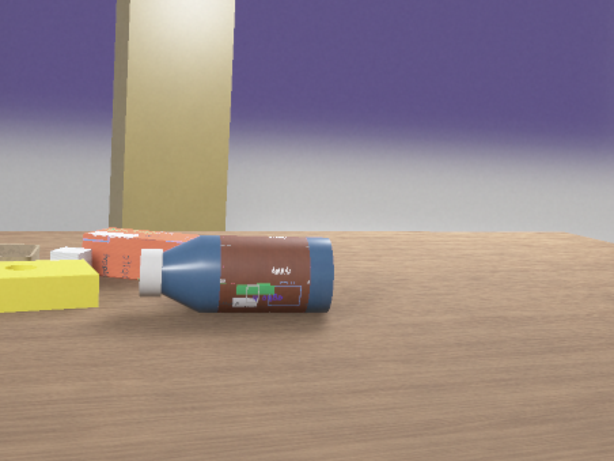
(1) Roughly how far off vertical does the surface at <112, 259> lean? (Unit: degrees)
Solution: 0
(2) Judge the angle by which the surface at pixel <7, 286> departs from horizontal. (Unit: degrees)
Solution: 90
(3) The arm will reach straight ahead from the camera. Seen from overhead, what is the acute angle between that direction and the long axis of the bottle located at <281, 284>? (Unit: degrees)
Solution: 80
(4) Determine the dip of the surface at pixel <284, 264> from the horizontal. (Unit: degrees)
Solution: 64
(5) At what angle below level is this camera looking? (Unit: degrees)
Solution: 7
